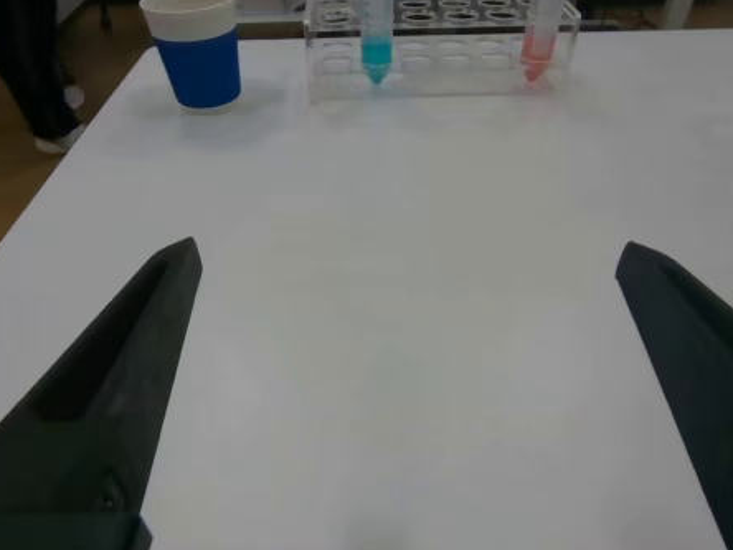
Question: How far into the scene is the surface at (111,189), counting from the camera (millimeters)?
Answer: ~400 mm

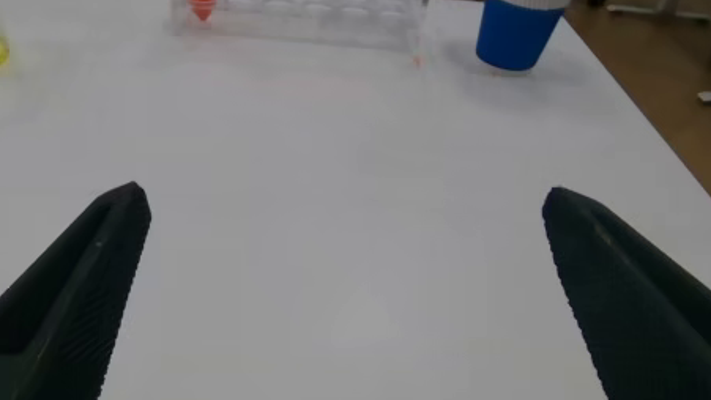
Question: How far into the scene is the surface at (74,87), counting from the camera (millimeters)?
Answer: ~400 mm

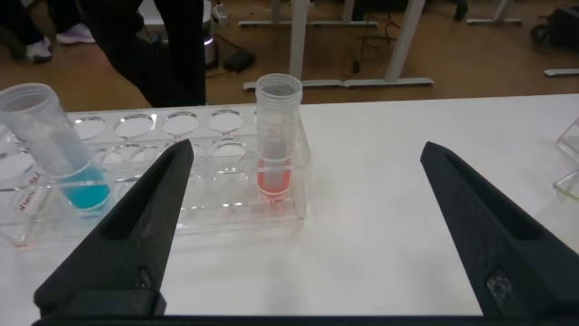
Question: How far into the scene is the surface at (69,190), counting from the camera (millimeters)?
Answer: ~210 mm

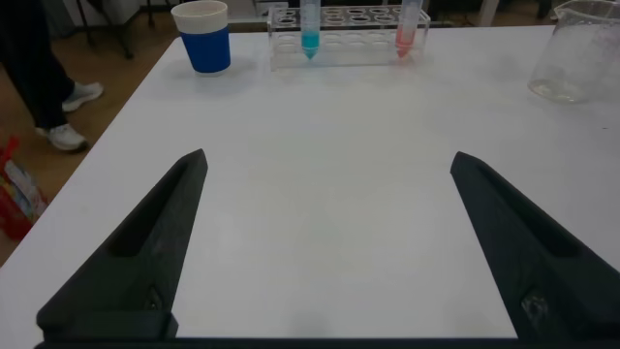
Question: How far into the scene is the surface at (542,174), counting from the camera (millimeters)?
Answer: ~316 mm

